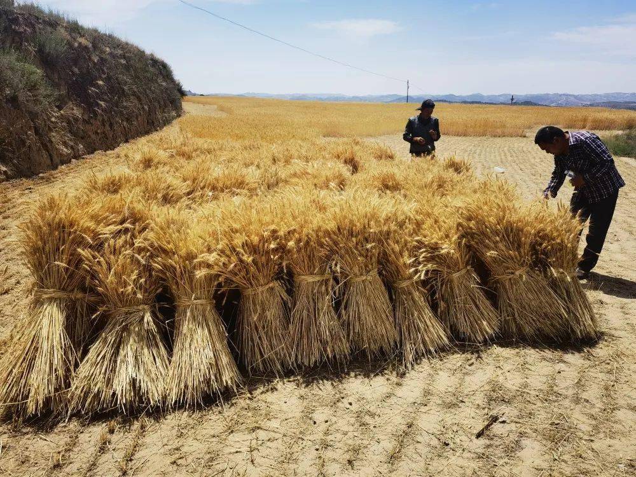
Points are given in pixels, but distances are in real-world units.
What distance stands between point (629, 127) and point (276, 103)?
4014 cm

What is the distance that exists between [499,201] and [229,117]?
21802 mm

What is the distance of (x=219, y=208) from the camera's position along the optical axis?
2666 millimetres

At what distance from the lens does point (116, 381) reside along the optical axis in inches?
81.6

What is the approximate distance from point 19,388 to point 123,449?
719mm

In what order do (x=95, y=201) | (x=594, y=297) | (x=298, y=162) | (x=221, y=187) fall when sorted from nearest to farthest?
1. (x=95, y=201)
2. (x=594, y=297)
3. (x=221, y=187)
4. (x=298, y=162)

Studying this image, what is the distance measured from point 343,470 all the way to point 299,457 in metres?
0.22

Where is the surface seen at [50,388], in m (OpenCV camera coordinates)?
(-1.46, 0.82, 2.07)

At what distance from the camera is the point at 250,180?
14.3 ft

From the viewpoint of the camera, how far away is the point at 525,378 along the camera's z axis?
2.30 m

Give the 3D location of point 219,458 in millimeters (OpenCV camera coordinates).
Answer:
(-480, 1066, 1847)

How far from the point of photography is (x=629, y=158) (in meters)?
11.9

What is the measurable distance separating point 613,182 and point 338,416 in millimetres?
3272

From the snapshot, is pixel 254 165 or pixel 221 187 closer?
pixel 221 187

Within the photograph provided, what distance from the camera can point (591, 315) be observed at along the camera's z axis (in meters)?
2.68

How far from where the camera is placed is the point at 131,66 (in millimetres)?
16469

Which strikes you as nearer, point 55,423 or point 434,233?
point 55,423

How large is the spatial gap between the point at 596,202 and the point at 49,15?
15988 millimetres

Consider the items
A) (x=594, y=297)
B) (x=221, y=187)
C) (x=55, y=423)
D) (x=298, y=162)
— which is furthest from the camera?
(x=298, y=162)

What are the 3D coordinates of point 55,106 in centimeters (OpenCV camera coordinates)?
(-670, -336, 970)

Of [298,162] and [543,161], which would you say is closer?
[298,162]

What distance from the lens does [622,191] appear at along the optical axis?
7.48m

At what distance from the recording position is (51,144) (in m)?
8.80
